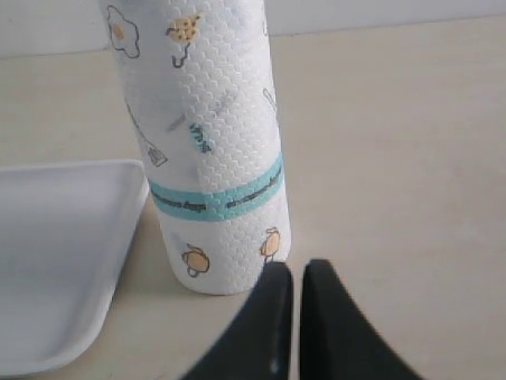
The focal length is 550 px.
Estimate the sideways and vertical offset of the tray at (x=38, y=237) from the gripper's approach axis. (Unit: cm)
Left by 18.9 centimetres, then down by 12.8 centimetres
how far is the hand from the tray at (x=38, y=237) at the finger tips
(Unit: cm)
Approximately 34.5 centimetres
